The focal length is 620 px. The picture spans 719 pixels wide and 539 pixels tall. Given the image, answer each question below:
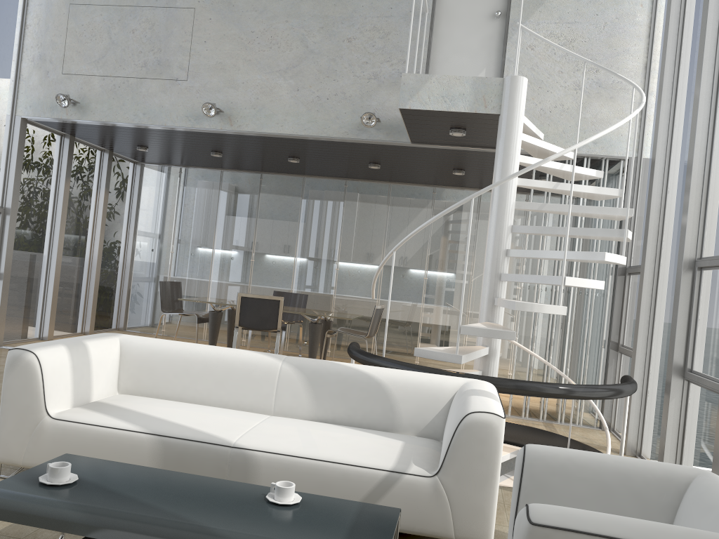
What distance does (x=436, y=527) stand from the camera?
2.88m

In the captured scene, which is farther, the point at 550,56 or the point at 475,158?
the point at 475,158

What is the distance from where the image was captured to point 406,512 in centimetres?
290

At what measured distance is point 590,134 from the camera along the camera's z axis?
6.19 meters

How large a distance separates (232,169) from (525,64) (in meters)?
5.00

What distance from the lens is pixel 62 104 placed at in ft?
22.8

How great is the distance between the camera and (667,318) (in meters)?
4.86

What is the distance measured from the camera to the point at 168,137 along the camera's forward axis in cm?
755

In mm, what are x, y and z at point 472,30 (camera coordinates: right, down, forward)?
(1171, -2485, 6472)

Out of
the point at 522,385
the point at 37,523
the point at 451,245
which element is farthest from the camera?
the point at 451,245

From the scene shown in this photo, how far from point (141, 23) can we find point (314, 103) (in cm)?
224

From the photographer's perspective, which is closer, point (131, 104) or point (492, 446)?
point (492, 446)

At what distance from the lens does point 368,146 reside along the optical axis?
688 centimetres

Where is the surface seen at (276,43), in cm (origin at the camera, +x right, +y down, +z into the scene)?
(-89, -245, 674)

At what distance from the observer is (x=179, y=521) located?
207 centimetres

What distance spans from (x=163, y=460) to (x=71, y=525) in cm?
103

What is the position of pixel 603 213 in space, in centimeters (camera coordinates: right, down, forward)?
(191, -44, 489)

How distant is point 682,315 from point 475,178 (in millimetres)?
4243

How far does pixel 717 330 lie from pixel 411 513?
7.76ft

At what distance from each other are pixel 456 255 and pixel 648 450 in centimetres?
453

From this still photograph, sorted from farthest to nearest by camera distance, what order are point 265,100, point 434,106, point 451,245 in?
point 451,245 > point 265,100 > point 434,106

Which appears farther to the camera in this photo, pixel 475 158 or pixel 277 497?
pixel 475 158

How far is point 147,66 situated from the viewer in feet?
22.9
